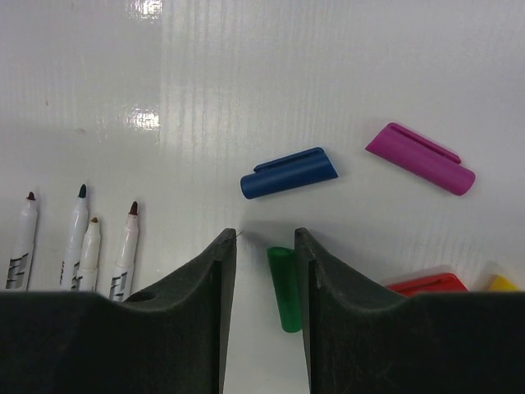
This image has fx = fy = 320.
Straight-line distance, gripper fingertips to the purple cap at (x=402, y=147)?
6.9 cm

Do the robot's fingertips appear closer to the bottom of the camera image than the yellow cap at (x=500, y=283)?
no

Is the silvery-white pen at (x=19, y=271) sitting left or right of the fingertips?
left

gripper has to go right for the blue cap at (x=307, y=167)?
yes

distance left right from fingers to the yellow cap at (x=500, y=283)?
right by 9.7 cm

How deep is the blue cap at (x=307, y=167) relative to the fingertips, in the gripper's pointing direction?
1.4 cm

